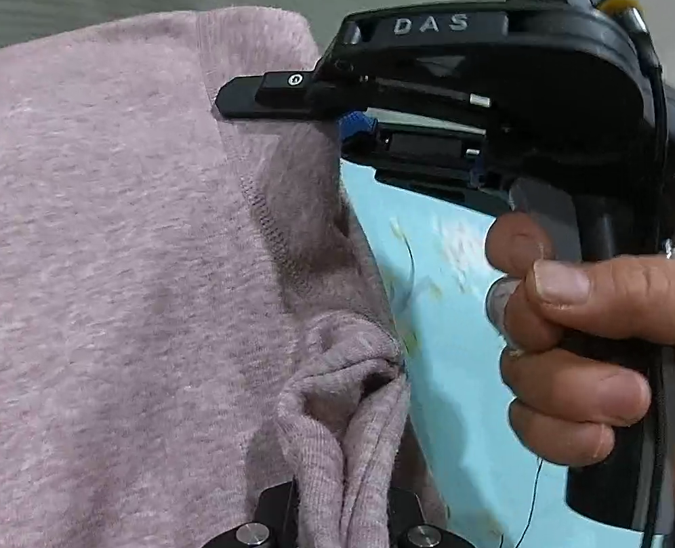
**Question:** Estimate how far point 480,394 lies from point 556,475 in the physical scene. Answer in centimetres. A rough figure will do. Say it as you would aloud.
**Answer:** Eight centimetres.

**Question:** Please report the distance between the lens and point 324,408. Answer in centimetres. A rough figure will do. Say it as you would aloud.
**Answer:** Eleven centimetres.

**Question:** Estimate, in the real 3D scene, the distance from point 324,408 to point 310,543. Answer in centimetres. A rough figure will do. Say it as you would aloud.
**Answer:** Four centimetres.

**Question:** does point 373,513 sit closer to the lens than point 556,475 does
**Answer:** Yes.

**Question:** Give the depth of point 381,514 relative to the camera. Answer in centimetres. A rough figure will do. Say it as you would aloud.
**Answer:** Seven centimetres.

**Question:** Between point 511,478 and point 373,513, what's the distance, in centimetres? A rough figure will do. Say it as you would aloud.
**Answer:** Twenty centimetres.

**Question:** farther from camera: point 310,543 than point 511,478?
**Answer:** No.

